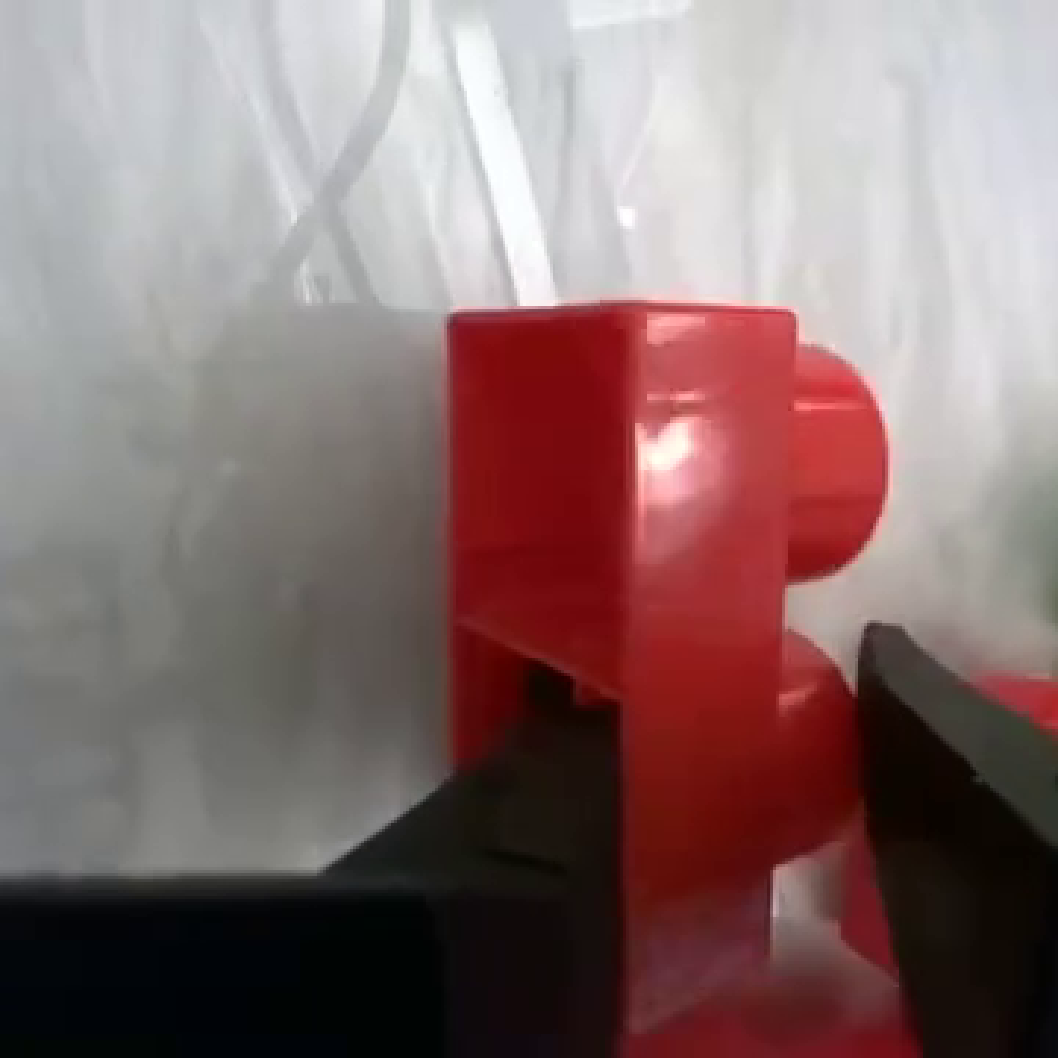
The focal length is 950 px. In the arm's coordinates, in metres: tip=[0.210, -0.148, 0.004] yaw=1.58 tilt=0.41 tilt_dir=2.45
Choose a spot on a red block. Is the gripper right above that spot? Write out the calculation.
Red block: pixel (624, 601)
Going straight down, the gripper lands at: (737, 688)
Error right in the picture ≈ -0.021 m
Error up in the picture ≈ 0.014 m
Picture right, in the arm's axes = (cos(yaw), sin(yaw)) = (cos(1.58), sin(1.58)) = (-0.009, 1.000)
Picture up, in the arm's axes = (-sin(yaw), cos(yaw)) = (-1.000, -0.009)
Move = error right × picture right + error up × picture up = -0.021 × (-0.009, 1.000) + 0.014 × (-1.000, -0.009) = (-0.014, -0.021) m
Target = tip + move = (0.210, -0.148) + (-0.014, -0.021) = (0.196, -0.169) m
Distance to move = √((-0.014)² + (-0.021)²) = 0.025 m
Lined up (within 0.02 m)? 0.025 ≥ 0.02, so no
